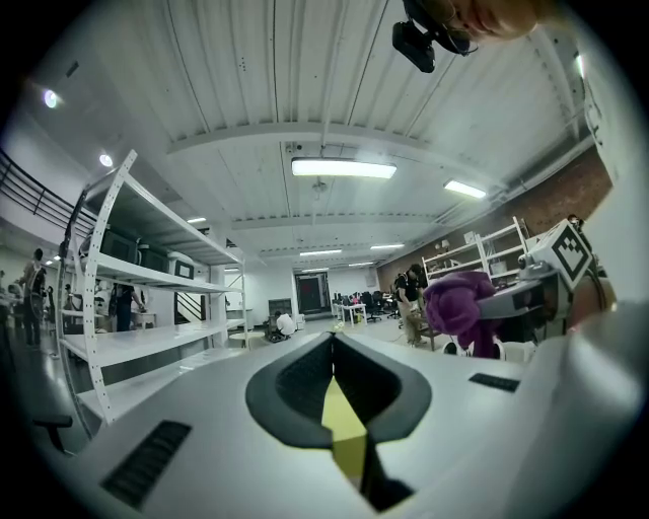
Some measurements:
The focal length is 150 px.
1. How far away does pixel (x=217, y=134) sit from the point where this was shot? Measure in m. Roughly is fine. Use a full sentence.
Along the camera's viewing axis, pixel (x=217, y=134) is 1.1 m out.
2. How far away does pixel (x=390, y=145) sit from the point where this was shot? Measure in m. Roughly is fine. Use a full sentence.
Along the camera's viewing axis, pixel (x=390, y=145) is 1.4 m out.
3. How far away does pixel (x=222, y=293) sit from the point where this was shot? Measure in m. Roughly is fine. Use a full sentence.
Along the camera's viewing axis, pixel (x=222, y=293) is 2.1 m out.
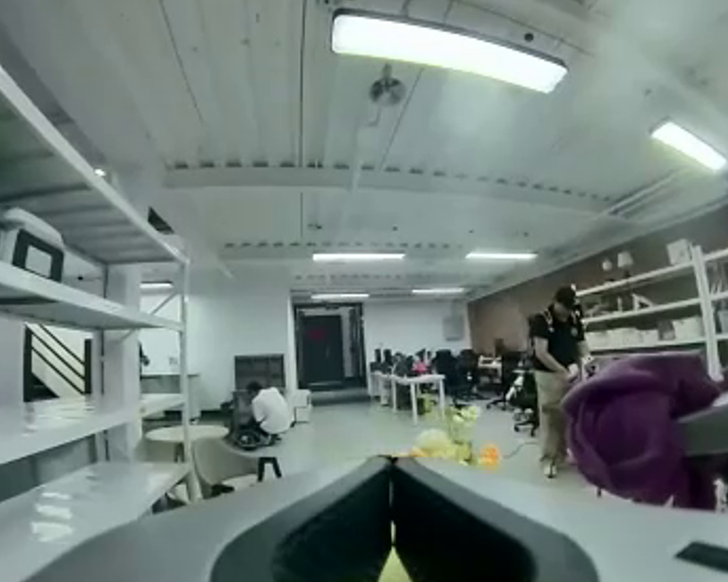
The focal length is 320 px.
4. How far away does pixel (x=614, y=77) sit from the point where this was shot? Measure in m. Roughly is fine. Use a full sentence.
Along the camera's viewing axis, pixel (x=614, y=77) is 1.6 m out.
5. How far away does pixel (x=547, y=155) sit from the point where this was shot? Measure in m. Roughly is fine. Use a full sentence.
Along the camera's viewing axis, pixel (x=547, y=155) is 2.6 m out.
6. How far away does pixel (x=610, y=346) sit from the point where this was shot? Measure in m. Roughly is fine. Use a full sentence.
Along the camera's viewing axis, pixel (x=610, y=346) is 3.6 m out.
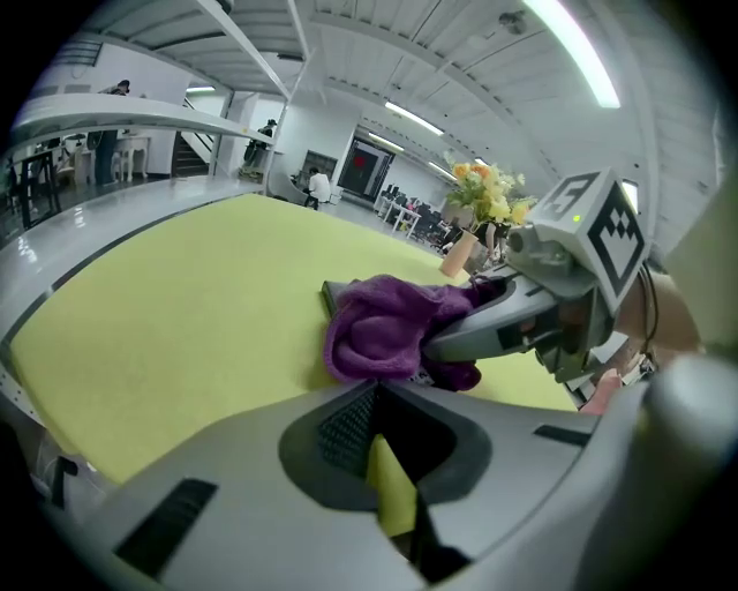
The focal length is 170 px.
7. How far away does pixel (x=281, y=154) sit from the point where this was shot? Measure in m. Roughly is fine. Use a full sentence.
Along the camera's viewing axis, pixel (x=281, y=154) is 3.5 m out.
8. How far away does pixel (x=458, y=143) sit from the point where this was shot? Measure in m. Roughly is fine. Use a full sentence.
Along the camera's viewing axis, pixel (x=458, y=143) is 3.1 m out.
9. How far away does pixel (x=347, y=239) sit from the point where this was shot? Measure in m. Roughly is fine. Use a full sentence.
Along the camera's viewing axis, pixel (x=347, y=239) is 0.4 m out.
